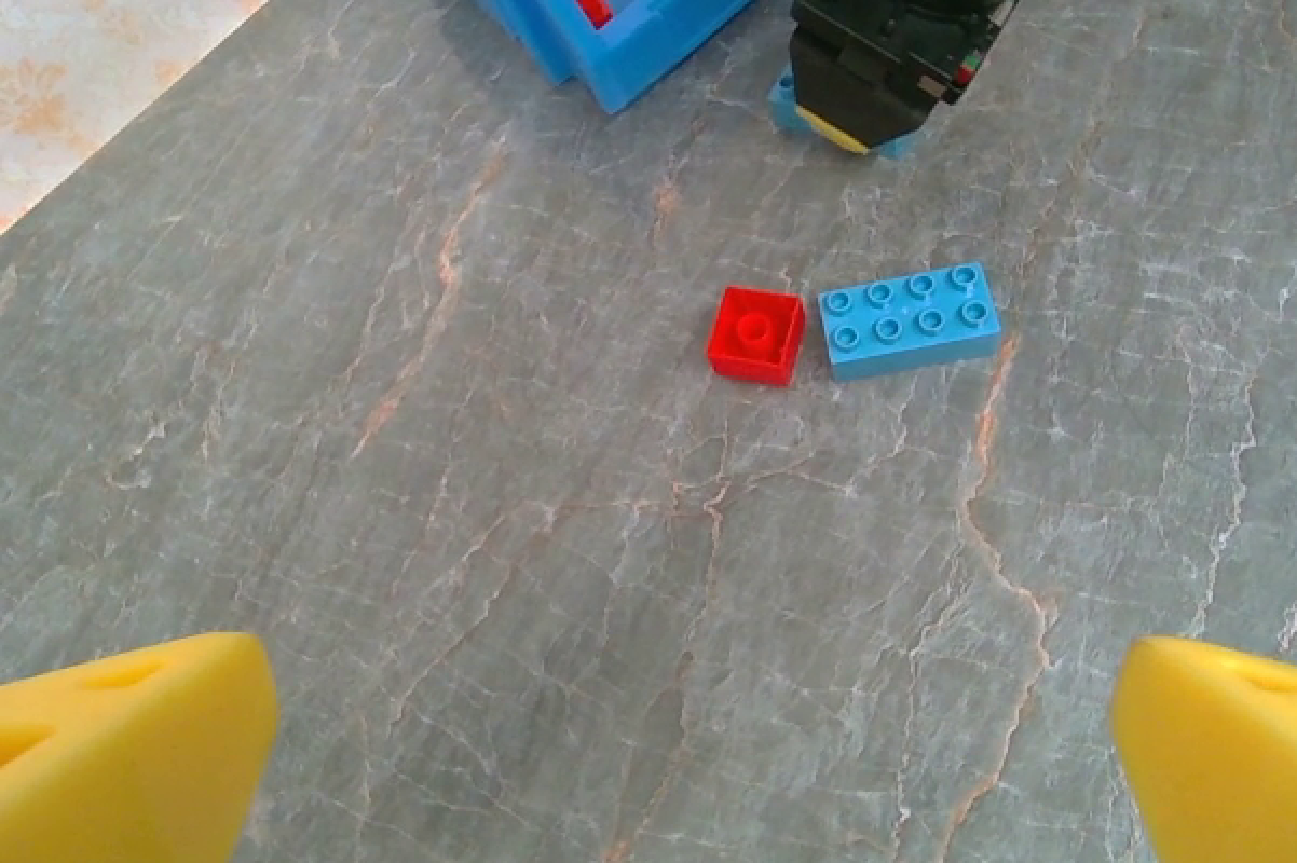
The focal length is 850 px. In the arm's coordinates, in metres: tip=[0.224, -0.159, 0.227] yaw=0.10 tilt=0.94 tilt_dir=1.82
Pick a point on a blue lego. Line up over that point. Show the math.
Blue lego: at (918, 320)
Going straight down, the gripper lands at: (834, 756)
Offset right in the picture: about 0.045 m
Offset up in the picture: about 0.147 m
Picture right, in the arm's axes = (cos(yaw), sin(yaw)) = (cos(0.10), sin(0.10)) = (0.995, 0.100)
Picture up, in the arm's axes = (-sin(yaw), cos(yaw)) = (-0.100, 0.995)
Move = offset right * picture right + offset up * picture up = 0.045 * (0.995, 0.100) + 0.147 * (-0.100, 0.995) = (0.030, 0.151) m
Goal = tip + move = (0.224, -0.159) + (0.030, 0.151) = (0.254, -0.008) m
Length of the move = sqrt(0.030^2 + 0.151^2) = 0.154 m
Lined up already (within 0.02 m)? 0.154 >= 0.02, so no
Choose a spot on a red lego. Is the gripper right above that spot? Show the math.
Red lego: at (760, 324)
Going straight down, the gripper lands at: (834, 756)
Offset right in the picture: about -0.015 m
Offset up in the picture: about 0.157 m
Picture right, in the arm's axes = (cos(yaw), sin(yaw)) = (cos(0.10), sin(0.10)) = (0.995, 0.100)
Picture up, in the arm's axes = (-sin(yaw), cos(yaw)) = (-0.100, 0.995)
Move = offset right * picture right + offset up * picture up = -0.015 * (0.995, 0.100) + 0.157 * (-0.100, 0.995) = (-0.031, 0.155) m
Goal = tip + move = (0.224, -0.159) + (-0.031, 0.155) = (0.193, -0.004) m
Length of the move = sqrt((-0.031)^2 + 0.155^2) = 0.158 m
Lined up (within 0.02 m)? 0.158 >= 0.02, so no
